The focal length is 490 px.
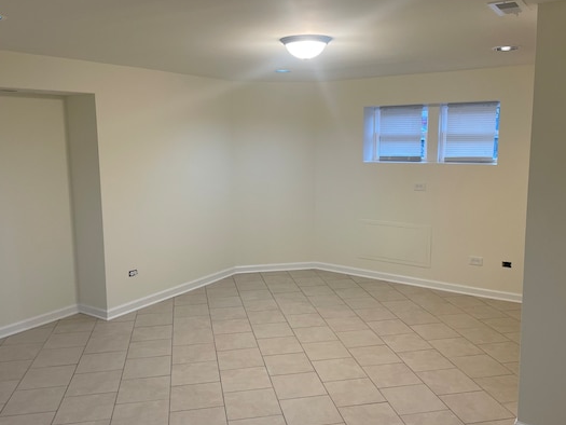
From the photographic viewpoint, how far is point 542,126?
8.60 feet

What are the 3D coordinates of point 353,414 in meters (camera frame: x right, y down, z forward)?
(0.45, 1.30, 3.14)

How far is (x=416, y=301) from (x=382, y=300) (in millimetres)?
365

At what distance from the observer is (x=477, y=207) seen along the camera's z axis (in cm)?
525

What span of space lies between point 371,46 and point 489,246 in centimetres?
272

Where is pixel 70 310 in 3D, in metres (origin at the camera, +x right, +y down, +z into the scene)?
(-2.14, 0.98, 4.92)

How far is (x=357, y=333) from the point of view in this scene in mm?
4405

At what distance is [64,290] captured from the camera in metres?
4.85

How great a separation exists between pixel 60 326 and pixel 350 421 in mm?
2979

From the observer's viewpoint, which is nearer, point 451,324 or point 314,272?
point 451,324

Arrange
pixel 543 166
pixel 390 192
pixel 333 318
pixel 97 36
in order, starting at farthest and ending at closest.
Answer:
1. pixel 390 192
2. pixel 333 318
3. pixel 97 36
4. pixel 543 166

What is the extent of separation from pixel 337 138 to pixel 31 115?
3.39 meters

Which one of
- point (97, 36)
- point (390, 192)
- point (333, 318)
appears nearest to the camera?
point (97, 36)

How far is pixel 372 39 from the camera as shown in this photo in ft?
11.1

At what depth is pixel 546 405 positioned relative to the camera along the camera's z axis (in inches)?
110

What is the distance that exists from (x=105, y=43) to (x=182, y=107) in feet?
6.08

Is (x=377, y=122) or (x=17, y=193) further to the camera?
(x=377, y=122)

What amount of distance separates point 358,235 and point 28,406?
4022 mm

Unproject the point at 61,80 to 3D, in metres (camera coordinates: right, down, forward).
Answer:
(-1.89, -1.13, 4.16)

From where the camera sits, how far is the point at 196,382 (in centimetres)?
357

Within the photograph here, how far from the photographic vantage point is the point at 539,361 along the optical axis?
277 centimetres

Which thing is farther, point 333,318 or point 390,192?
point 390,192

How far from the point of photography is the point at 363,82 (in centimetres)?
577
